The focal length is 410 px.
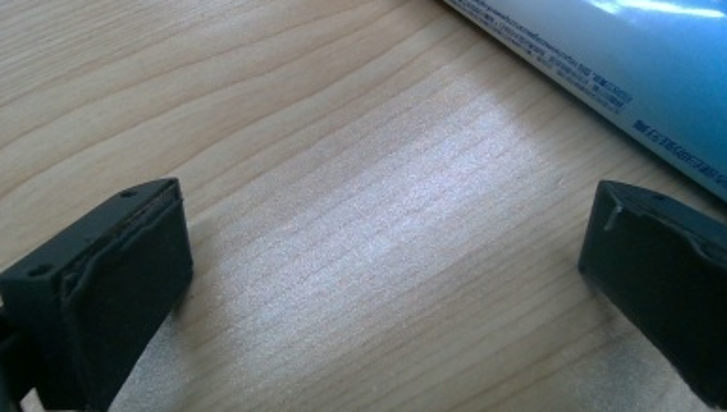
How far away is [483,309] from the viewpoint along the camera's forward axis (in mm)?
95

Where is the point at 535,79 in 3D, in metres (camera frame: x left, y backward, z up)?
(-0.051, -0.121, 0.038)

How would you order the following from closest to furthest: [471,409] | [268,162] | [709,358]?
[709,358] < [471,409] < [268,162]

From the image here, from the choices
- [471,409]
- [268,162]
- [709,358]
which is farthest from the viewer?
[268,162]

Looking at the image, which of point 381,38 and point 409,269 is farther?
point 381,38

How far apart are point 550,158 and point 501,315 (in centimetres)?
4.5

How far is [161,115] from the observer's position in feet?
0.37

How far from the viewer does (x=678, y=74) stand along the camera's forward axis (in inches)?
3.59

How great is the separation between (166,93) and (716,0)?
13.6 cm

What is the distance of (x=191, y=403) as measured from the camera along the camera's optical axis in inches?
3.38

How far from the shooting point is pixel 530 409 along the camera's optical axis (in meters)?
0.09

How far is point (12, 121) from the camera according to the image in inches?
4.33

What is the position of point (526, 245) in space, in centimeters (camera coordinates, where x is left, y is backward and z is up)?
(-4.0, -10.2, -1.0)

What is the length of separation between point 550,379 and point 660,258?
3.9 cm

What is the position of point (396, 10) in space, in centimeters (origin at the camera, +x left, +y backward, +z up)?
(-1.1, -13.0, 6.3)

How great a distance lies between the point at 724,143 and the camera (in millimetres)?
91

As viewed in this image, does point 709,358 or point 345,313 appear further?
point 345,313

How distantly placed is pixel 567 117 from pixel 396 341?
79 mm

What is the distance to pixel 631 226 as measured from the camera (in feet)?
0.23

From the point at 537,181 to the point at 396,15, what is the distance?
2.67 inches

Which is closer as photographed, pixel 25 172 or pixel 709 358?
pixel 709 358

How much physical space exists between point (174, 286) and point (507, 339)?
73 mm

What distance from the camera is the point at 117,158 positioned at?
0.11 meters
